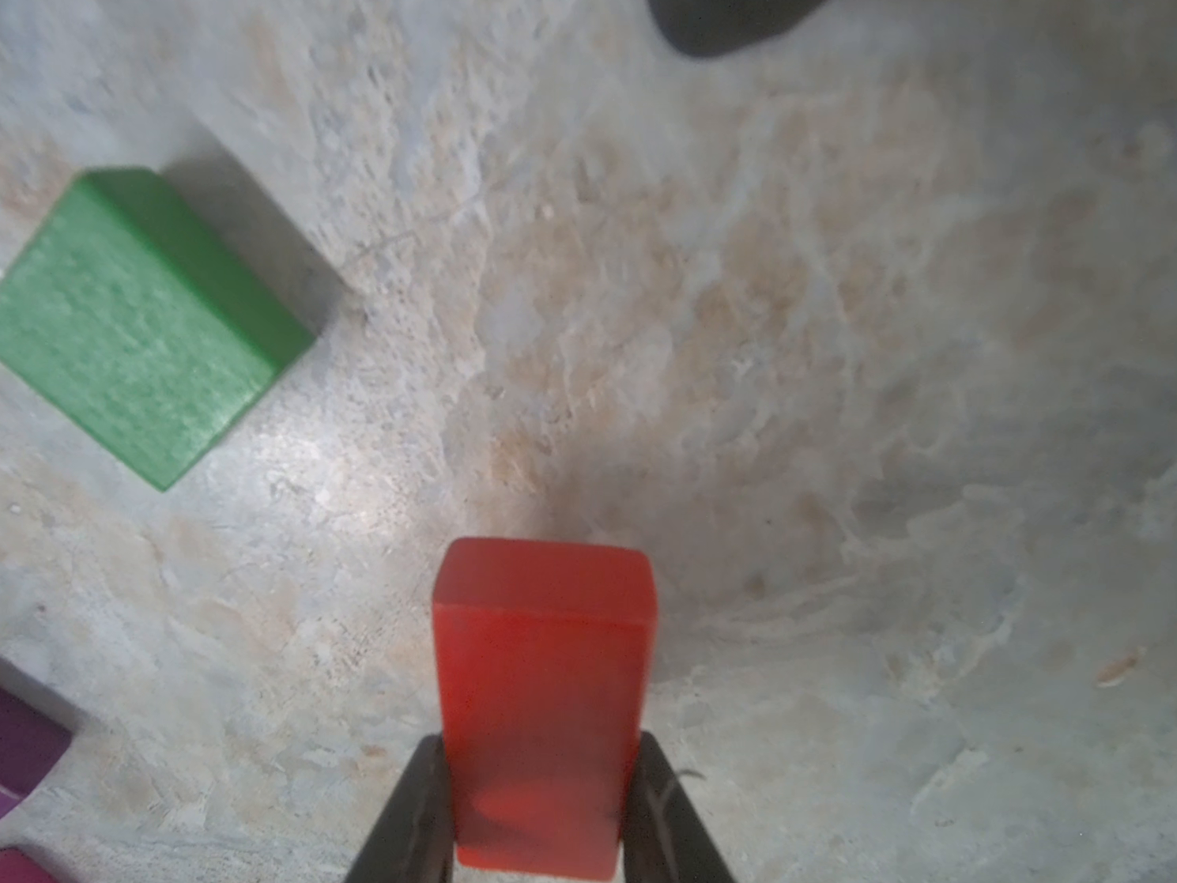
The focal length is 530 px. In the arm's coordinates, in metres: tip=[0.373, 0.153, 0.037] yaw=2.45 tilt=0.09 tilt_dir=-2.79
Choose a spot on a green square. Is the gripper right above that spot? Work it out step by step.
Green square: at (141, 320)
Spot straight below the gripper: (537, 751)
Offset right in the image: about -0.054 m
Offset up in the image: about 0.070 m
Image right, in the arm's axes = (cos(yaw), sin(yaw)) = (cos(2.45), sin(2.45)) = (-0.770, 0.638)
Image up, in the arm's axes = (-sin(yaw), cos(yaw)) = (-0.638, -0.770)
Move = offset right * image right + offset up * image up = -0.054 * (-0.770, 0.638) + 0.070 * (-0.638, -0.770) = (-0.003, -0.088) m
Goal = tip + move = (0.373, 0.153) + (-0.003, -0.088) = (0.370, 0.065) m
Length of the move = sqrt((-0.003)^2 + (-0.088)^2) = 0.088 m
Lined up (within 0.02 m)? 0.088 >= 0.02, so no
